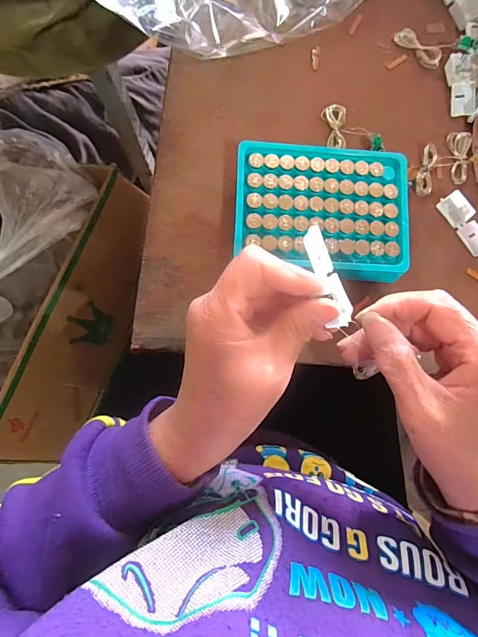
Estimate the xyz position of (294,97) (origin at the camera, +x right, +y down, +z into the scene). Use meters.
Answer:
(0.050, -0.192, 0.328)

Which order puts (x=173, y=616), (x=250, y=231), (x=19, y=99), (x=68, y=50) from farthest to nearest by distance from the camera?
(x=19, y=99), (x=68, y=50), (x=250, y=231), (x=173, y=616)

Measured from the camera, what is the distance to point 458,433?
0.183 meters

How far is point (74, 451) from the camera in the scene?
0.820 feet

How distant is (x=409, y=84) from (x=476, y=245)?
0.159 m

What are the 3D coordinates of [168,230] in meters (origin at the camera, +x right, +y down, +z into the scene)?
(-0.054, -0.071, 0.312)

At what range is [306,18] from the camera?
331 millimetres

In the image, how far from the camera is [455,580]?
23.6 centimetres

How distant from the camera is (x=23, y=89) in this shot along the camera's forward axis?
70.9cm

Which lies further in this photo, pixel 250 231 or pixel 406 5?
pixel 406 5

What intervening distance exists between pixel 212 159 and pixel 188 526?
265 millimetres

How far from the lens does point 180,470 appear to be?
0.722 feet

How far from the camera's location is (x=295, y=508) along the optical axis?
9.68 inches

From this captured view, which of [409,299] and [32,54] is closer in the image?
[409,299]

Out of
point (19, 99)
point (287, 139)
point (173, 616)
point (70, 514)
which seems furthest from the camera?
point (19, 99)

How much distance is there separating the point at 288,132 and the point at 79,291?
371 mm

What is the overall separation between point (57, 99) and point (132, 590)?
0.790m

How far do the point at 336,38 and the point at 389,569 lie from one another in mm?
416

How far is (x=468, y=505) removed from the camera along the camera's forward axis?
0.200 m

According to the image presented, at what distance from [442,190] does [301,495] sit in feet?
0.890

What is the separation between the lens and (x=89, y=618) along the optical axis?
0.185 m

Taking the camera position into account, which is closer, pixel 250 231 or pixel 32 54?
pixel 250 231

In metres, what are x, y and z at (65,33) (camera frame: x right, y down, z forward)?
(-0.180, -0.302, 0.415)
